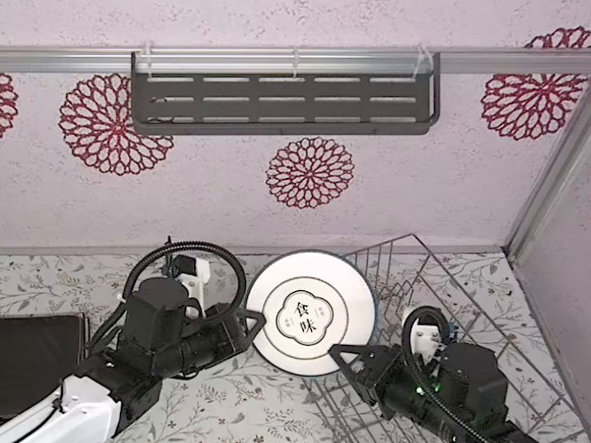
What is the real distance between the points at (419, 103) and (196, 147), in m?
0.390
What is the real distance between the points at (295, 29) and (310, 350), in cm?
50.7
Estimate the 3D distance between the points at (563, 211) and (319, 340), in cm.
66.8
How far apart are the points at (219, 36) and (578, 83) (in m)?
0.617
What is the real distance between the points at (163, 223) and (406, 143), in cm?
49.8
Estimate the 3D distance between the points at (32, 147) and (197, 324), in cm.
56.0
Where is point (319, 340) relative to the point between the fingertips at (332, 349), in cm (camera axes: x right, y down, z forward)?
-1.8, -1.2, 0.4
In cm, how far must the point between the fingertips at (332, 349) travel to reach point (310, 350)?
3.0
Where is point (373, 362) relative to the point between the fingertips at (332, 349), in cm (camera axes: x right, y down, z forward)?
3.8, 1.1, -6.2
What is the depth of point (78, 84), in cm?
99.0
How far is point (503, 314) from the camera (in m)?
1.143
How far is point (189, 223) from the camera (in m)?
1.234
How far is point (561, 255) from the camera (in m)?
1.143
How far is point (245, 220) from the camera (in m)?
1.231
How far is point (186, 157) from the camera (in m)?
1.115
